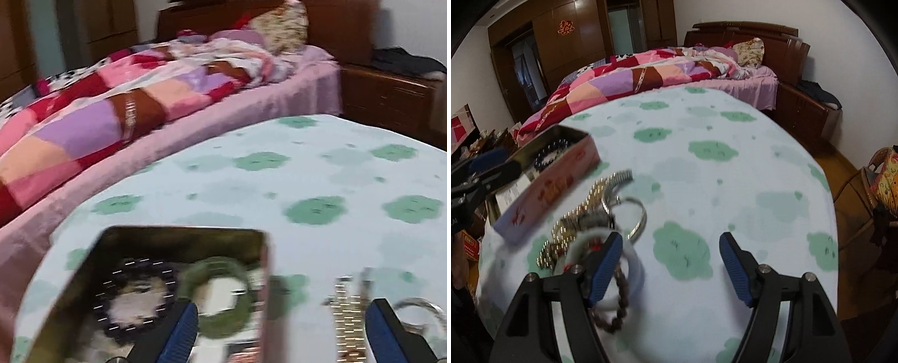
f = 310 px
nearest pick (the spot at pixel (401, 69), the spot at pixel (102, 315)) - the spot at pixel (102, 315)
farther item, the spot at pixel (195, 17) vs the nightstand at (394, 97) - the spot at pixel (195, 17)
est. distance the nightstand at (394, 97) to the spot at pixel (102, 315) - 1577 mm
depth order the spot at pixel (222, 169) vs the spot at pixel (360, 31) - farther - the spot at pixel (360, 31)
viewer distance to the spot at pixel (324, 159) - 386 mm
